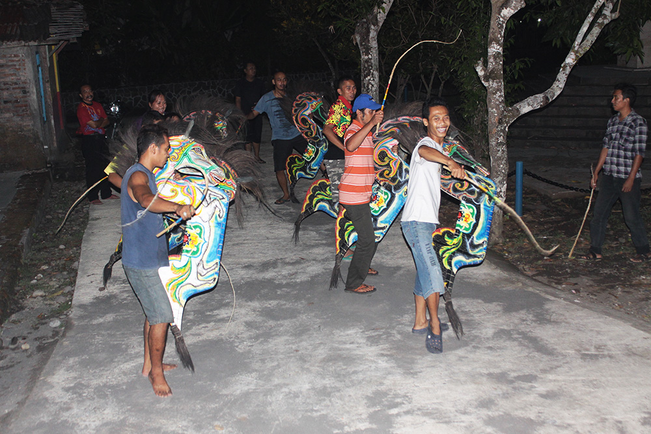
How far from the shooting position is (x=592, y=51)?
296 inches

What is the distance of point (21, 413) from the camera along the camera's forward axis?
381 centimetres

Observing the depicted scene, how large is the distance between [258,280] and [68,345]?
6.02ft

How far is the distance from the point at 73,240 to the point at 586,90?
11.4 meters

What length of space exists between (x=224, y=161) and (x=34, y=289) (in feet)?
8.56

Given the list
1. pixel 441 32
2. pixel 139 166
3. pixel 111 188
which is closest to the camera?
pixel 139 166

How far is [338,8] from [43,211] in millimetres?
8532

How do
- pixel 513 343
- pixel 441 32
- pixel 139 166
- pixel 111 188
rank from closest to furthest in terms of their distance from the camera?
pixel 139 166 < pixel 513 343 < pixel 111 188 < pixel 441 32

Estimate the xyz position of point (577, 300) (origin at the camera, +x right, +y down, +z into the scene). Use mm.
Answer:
(2196, 725, 5312)

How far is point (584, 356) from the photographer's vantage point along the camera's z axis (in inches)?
169

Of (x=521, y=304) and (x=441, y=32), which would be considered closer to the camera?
(x=521, y=304)

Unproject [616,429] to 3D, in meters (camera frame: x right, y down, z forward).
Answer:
(1.66, 1.21, 3.48)

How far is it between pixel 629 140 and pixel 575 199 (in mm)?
2964

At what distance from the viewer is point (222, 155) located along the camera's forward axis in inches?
205

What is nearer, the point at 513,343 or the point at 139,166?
the point at 139,166

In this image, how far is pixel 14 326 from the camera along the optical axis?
530 cm

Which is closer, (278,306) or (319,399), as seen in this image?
(319,399)

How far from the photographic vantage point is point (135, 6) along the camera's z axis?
20.5 meters

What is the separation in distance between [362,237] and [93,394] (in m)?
2.43

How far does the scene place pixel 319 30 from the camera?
17609 millimetres

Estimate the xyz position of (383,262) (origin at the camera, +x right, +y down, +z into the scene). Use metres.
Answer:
(0.60, 0.47, 6.32)

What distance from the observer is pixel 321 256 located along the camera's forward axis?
651 centimetres

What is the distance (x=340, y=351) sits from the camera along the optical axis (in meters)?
4.48
